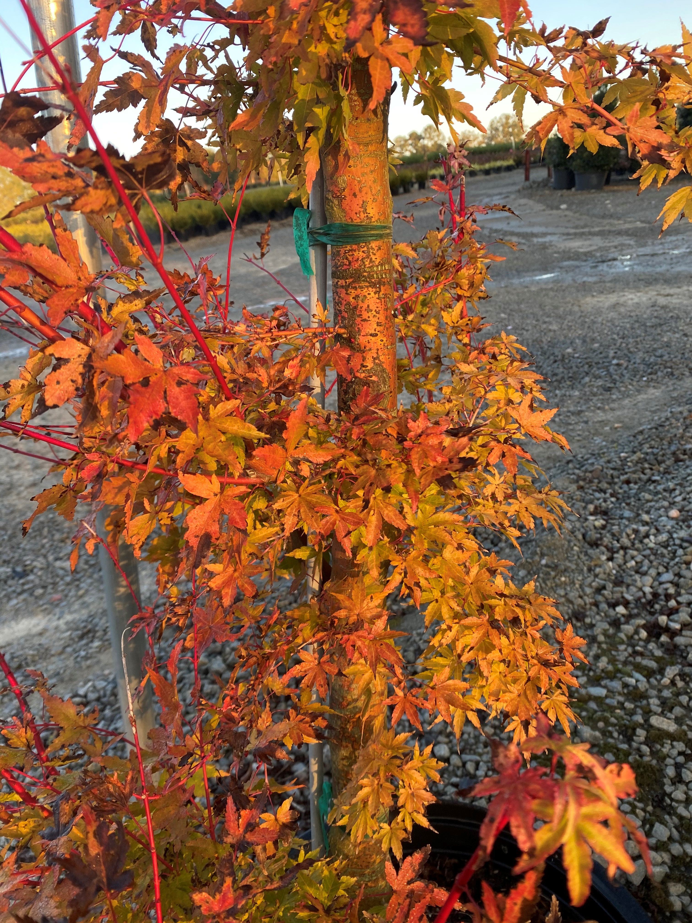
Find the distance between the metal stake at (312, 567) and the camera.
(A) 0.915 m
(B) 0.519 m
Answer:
A
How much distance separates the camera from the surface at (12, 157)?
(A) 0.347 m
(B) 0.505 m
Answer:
B
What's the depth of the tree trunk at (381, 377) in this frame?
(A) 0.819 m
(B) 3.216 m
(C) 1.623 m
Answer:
A
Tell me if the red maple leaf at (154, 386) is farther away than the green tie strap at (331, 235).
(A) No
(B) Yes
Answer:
A
